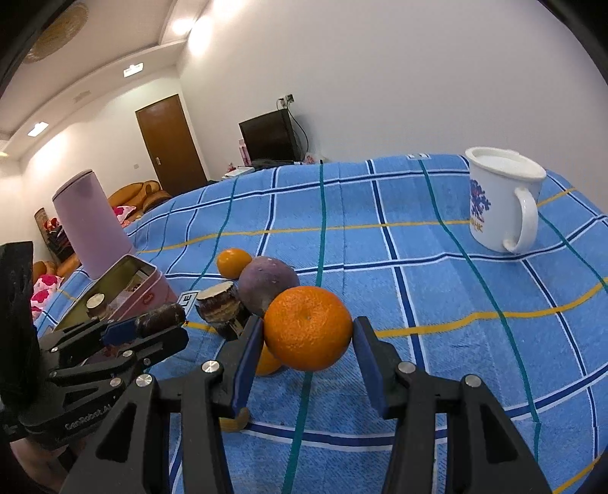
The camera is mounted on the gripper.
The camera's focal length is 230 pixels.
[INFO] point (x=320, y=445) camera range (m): 0.107
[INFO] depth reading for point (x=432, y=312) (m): 0.159
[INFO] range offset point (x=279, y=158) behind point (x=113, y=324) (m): 1.707
